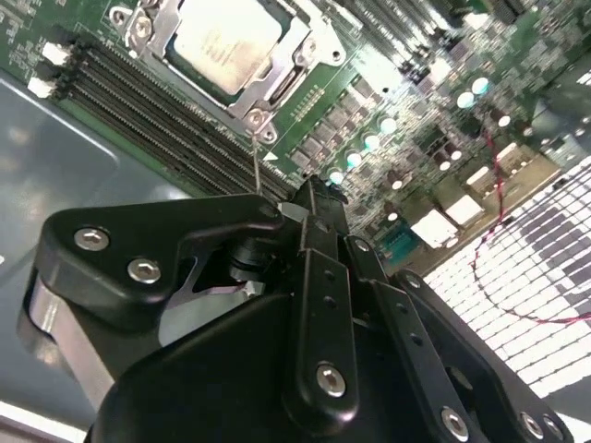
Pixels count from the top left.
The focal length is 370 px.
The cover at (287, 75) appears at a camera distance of 0.187 meters.
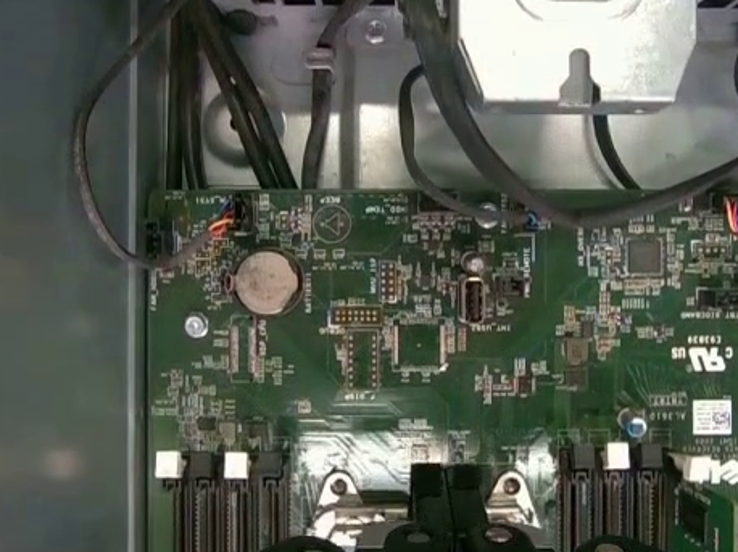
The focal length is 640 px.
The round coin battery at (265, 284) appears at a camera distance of 0.205 meters.
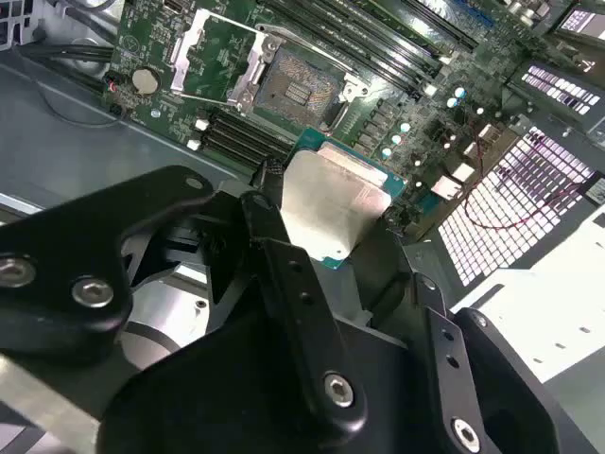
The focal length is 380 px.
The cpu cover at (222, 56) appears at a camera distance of 0.293 meters.
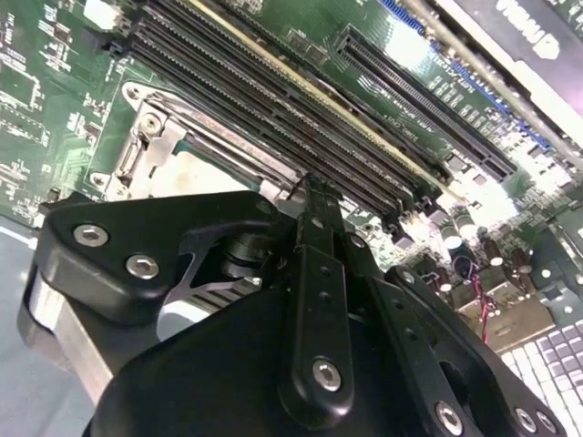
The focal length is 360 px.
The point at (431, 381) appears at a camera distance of 0.071 meters.
